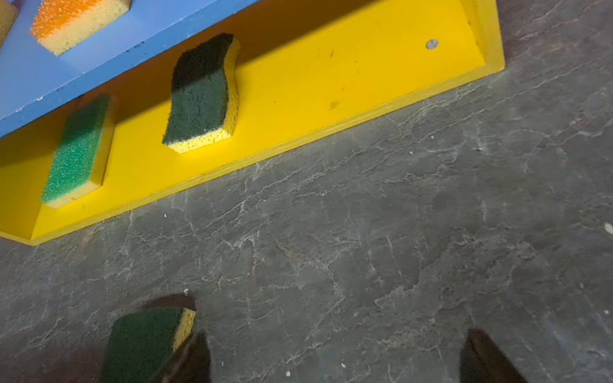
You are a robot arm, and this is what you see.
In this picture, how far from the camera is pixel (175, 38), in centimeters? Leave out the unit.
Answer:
22.7
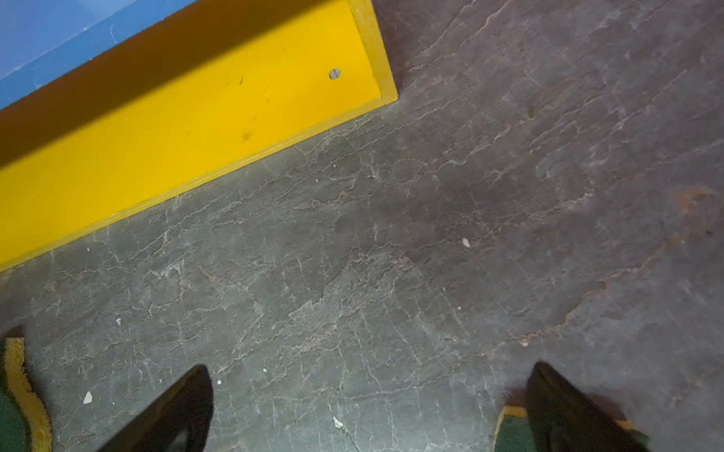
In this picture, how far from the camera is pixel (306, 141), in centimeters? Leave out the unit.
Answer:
26.8
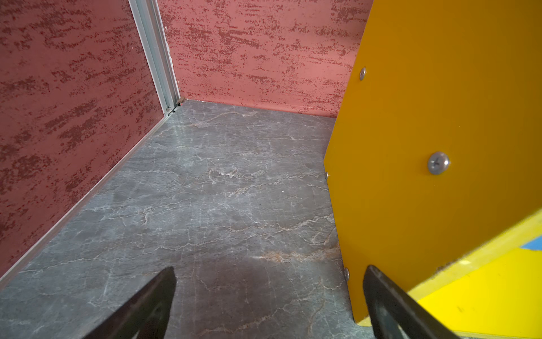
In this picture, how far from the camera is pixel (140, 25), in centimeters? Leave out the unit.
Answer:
35.0
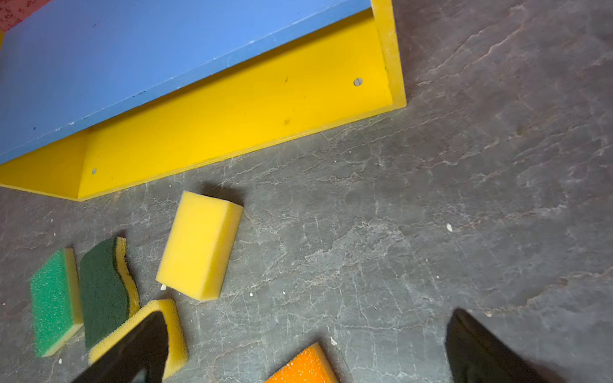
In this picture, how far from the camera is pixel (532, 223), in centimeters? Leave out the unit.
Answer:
23.0
